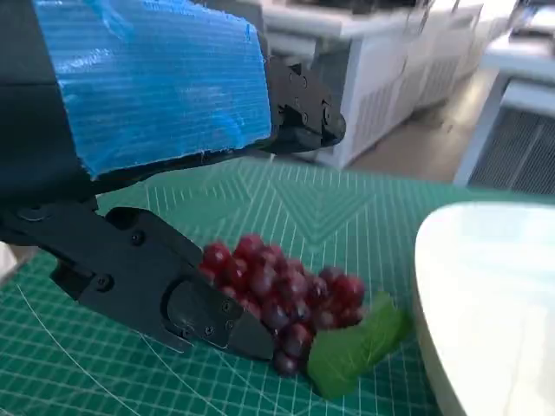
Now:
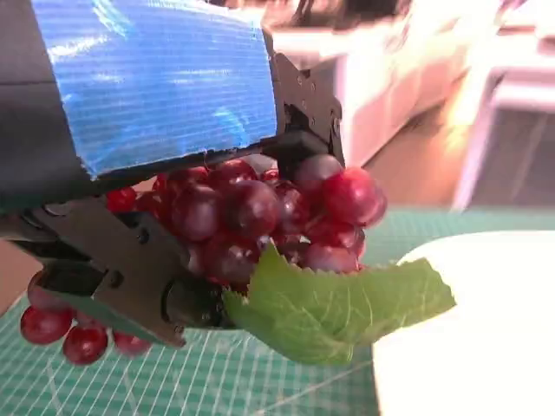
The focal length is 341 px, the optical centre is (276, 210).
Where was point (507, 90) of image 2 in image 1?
[513, 93]
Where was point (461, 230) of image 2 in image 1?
[461, 202]
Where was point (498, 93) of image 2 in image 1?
[504, 93]
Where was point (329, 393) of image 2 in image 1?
hidden
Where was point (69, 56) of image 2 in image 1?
moved
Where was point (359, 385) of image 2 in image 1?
hidden
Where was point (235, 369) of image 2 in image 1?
hidden
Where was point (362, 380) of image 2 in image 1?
hidden
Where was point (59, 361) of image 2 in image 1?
hidden
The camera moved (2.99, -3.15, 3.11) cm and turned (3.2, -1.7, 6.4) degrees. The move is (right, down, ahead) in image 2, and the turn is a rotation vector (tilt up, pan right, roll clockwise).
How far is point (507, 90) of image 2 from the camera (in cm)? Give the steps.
Same point in image 1: (513, 93)
Lens distortion: small
Corrected for the turn = (513, 93) rotated by (-3.2, 1.7, -6.4) degrees = (510, 86)
Shift in y = 86 - 90 = -4 px, too small to triangulate
Depth ≈ 98.3 cm
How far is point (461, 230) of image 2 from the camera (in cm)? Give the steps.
Same point in image 1: (461, 202)
Lens distortion: small
Corrected for the turn = (461, 202) rotated by (-3.2, 1.7, -6.4) degrees = (473, 200)
Shift in y = 200 - 230 = -30 px
Pixels from centre = 200 - 210 = -10 px
Depth = (focal length · move down - pixels from centre · move ahead) / shift = (341 · (-3.15) - (-10) · 3.11) / (-30) = (-1074.15 - (-31.1)) / (-30) = -1043.05 / (-30) = 34.8 cm
